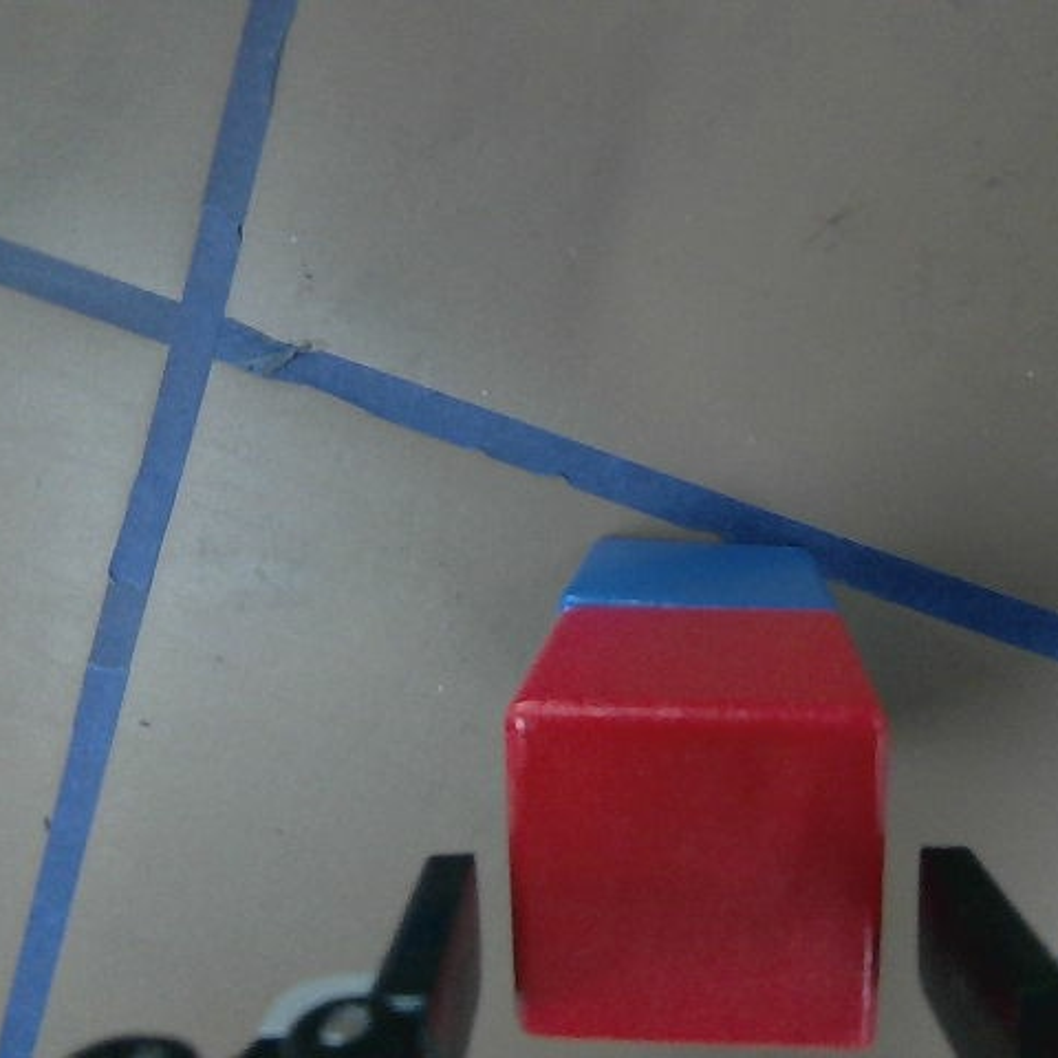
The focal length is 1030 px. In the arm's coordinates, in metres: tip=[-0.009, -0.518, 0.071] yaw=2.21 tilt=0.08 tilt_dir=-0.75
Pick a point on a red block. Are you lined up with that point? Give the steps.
Red block: at (695, 750)
Spot straight below the gripper: (694, 898)
Gap right in the picture ≈ 0.001 m
Gap up in the picture ≈ 0.032 m
Picture right, in the arm's axes = (cos(yaw), sin(yaw)) = (cos(2.21), sin(2.21)) = (-0.597, 0.803)
Picture up, in the arm's axes = (-sin(yaw), cos(yaw)) = (-0.803, -0.597)
Move = gap right * picture right + gap up * picture up = 0.001 * (-0.597, 0.803) + 0.032 * (-0.803, -0.597) = (-0.026, -0.018) m
Target = tip + move = (-0.009, -0.518) + (-0.026, -0.018) = (-0.035, -0.536) m
Distance to move = sqrt((-0.026)^2 + (-0.018)^2) = 0.032 m
Lined up (within 0.02 m)? 0.032 >= 0.02, so no
